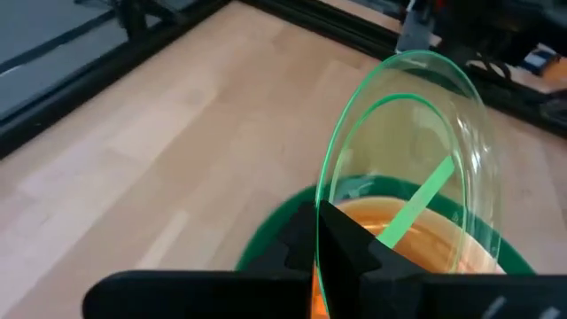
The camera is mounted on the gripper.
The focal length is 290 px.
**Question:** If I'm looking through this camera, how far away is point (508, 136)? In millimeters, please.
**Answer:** 397 millimeters

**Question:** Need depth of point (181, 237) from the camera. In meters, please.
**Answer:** 0.226 meters

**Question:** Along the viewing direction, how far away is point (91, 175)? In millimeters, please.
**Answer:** 241 millimeters

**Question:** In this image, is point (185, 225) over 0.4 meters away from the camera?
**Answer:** no

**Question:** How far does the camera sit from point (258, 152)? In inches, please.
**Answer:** 11.5 inches

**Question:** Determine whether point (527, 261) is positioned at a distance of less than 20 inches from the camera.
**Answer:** yes

